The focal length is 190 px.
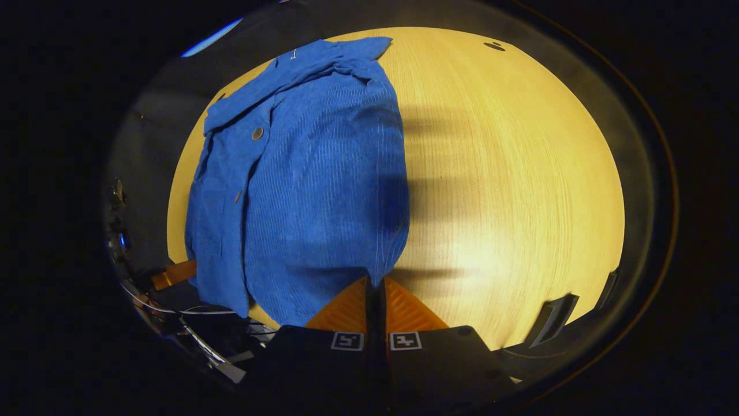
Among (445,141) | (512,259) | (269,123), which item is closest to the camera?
(512,259)

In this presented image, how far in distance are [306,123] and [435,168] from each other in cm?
16.3

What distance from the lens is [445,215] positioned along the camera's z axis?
15.4 cm

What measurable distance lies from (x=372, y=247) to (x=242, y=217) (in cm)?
15.3

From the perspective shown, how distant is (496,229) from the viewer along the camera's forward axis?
140 mm

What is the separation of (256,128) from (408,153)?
0.764ft

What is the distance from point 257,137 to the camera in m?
0.21

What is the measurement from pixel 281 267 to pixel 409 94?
0.27 metres

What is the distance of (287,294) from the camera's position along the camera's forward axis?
0.16m

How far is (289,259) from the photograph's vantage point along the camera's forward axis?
0.543 feet

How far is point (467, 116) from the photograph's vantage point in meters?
0.16

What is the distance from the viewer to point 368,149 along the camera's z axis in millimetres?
162

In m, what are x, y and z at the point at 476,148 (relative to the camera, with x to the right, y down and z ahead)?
(0.105, -0.073, 0.154)

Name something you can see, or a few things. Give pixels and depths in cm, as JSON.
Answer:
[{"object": "table", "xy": [508, 173], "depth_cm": 14.2}]

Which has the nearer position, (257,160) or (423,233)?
(423,233)

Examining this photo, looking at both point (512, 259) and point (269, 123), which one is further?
point (269, 123)

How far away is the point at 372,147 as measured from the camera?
0.16m

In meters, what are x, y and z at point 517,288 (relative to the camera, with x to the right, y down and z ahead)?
(0.141, 0.083, 0.123)
